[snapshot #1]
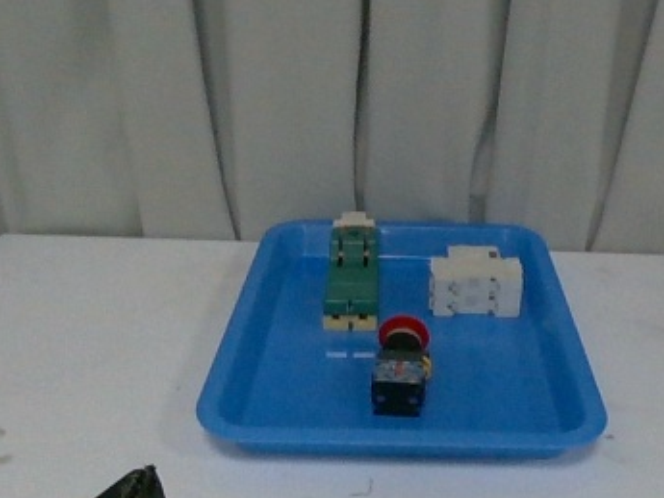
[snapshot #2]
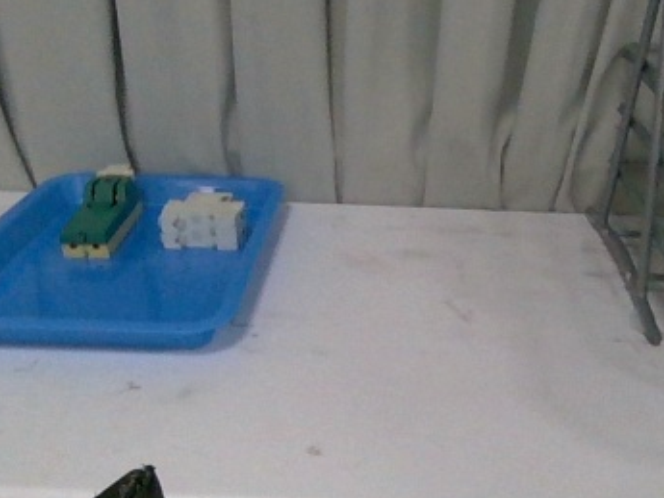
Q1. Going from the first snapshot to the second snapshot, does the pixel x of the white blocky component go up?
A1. no

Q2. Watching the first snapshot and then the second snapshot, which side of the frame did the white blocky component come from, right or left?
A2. right

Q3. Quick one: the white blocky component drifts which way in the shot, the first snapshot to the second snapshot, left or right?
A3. left

